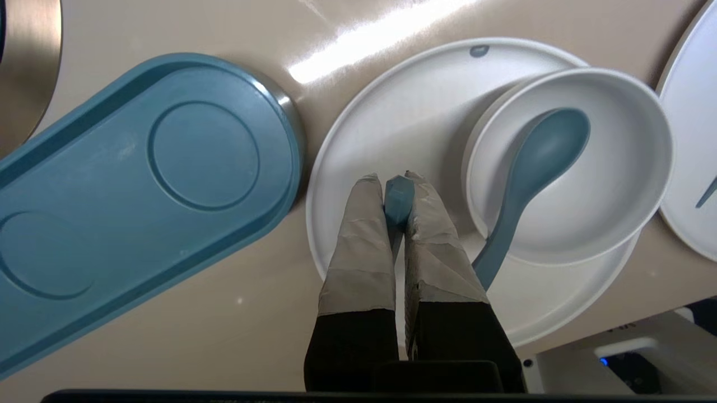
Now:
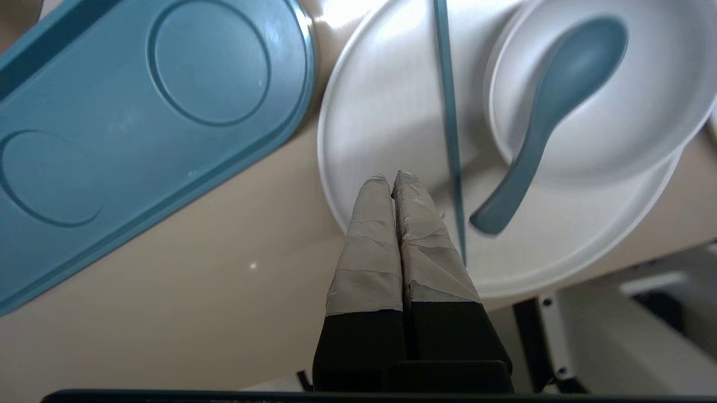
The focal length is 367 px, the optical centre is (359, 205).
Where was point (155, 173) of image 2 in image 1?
[148, 251]
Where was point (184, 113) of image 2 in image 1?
[179, 198]
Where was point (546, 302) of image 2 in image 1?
[527, 363]
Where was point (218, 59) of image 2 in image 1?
[212, 151]
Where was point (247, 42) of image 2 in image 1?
[240, 137]
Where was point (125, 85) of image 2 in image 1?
[124, 173]
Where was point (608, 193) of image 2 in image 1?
[574, 266]
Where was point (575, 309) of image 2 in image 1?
[553, 367]
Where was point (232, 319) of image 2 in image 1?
[219, 384]
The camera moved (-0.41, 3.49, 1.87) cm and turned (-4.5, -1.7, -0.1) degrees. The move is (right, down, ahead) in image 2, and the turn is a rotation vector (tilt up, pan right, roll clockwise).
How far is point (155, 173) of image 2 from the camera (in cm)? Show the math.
Same point in image 1: (148, 251)
Lens distortion: small
Corrected for the turn = (148, 251) rotated by (4.5, 1.7, 0.1) degrees = (164, 221)
Shift in y = 221 - 173 = 48 px
Pixels from centre = 221 - 205 = 16 px
Depth = (focal length * move down - pixels from centre * move ahead) / shift = (367 * 3.49 - 16 * 1.87) / 48 = (1280.83 - 29.92) / 48 = 1250.91 / 48 = 26.1 cm
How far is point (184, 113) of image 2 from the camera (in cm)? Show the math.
Same point in image 1: (179, 198)
Lens distortion: small
Corrected for the turn = (179, 198) rotated by (4.5, 1.7, 0.1) degrees = (192, 169)
Shift in y = 169 - 113 = 56 px
Pixels from centre = 169 - 205 = -36 px
Depth = (focal length * move down - pixels from centre * move ahead) / shift = (367 * 3.49 - (-36) * 1.87) / 56 = (1280.83 - (-67.32)) / 56 = 1348.15 / 56 = 24.1 cm
